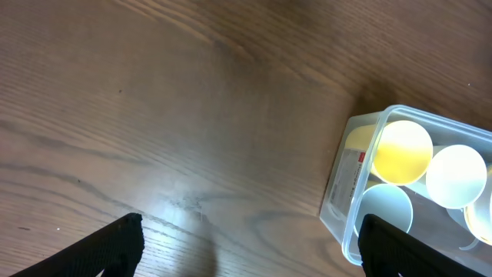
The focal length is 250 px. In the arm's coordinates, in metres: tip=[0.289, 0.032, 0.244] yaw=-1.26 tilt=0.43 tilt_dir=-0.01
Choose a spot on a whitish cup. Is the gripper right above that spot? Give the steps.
Whitish cup: at (385, 202)
Spot straight below the gripper: (221, 154)
Error right in the image ≈ 0.198 m
Error up in the image ≈ -0.052 m
Image right, in the arm's axes = (cos(yaw), sin(yaw)) = (cos(-1.26), sin(-1.26)) = (0.306, -0.952)
Image up, in the arm's axes = (-sin(yaw), cos(yaw)) = (0.952, 0.306)
Move = error right × image right + error up × image up = 0.198 × (0.306, -0.952) + (-0.052) × (0.952, 0.306) = (0.011, -0.204) m
Goal = tip + move = (0.289, 0.032) + (0.011, -0.204) = (0.300, -0.172) m
Distance to move = √(0.011² + (-0.204)²) = 0.204 m
Lined up (within 0.02 m)? 0.204 ≥ 0.02, so no
